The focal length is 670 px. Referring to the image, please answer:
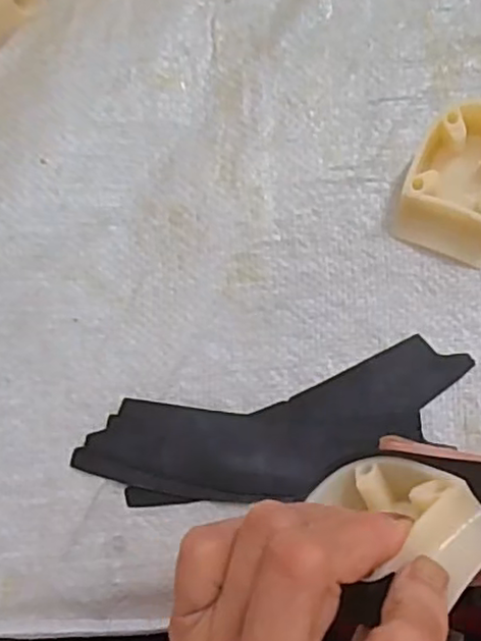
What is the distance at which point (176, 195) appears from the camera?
1.059 ft

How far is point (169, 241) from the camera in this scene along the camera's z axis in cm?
31.8

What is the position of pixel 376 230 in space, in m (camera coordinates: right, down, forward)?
(0.062, -0.039, 0.303)

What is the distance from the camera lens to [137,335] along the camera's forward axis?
312mm

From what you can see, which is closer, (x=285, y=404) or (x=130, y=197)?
(x=285, y=404)

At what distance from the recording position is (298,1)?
0.336m

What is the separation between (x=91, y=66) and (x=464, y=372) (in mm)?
218

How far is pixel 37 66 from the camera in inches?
13.78

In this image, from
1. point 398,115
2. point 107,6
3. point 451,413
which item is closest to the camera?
point 451,413

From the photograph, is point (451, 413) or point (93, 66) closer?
point (451, 413)

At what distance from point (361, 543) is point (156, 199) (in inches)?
8.23

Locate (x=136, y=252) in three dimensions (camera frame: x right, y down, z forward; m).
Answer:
(-0.046, -0.029, 0.323)

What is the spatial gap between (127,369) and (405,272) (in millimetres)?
131

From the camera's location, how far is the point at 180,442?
0.959 ft

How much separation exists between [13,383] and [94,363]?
0.118ft

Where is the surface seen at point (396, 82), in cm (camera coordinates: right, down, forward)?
(7.2, -10.5, 31.5)

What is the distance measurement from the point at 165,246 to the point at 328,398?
102 millimetres

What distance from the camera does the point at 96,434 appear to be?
11.89 inches

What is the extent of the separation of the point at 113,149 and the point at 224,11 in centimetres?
8.4

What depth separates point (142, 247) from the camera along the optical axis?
0.323 metres

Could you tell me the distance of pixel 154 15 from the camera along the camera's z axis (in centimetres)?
34.3

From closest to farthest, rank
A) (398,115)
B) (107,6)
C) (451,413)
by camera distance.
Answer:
(451,413)
(398,115)
(107,6)
